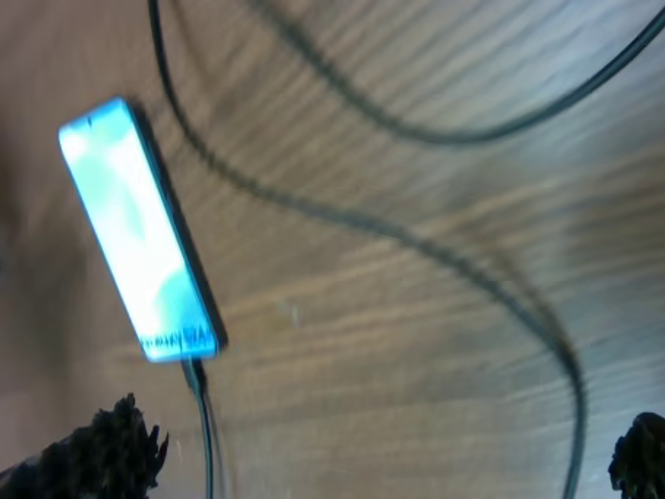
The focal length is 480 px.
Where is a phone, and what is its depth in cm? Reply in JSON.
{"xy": [107, 144], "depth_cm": 27.7}
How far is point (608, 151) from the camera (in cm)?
18.3
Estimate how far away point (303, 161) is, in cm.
23.8
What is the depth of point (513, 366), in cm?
22.4
